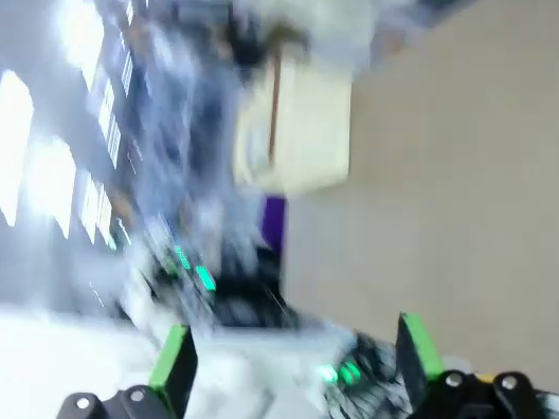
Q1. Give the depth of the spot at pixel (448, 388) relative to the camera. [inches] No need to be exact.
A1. 4

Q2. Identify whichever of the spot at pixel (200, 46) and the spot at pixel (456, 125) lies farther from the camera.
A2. spot at pixel (200, 46)

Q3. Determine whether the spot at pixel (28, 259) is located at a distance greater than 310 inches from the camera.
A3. nope

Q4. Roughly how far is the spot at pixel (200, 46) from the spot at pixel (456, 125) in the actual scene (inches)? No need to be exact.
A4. 130

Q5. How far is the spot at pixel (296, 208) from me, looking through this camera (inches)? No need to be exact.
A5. 47

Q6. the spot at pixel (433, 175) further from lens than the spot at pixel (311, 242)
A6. nope

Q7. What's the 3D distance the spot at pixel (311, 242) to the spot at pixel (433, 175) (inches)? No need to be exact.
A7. 20

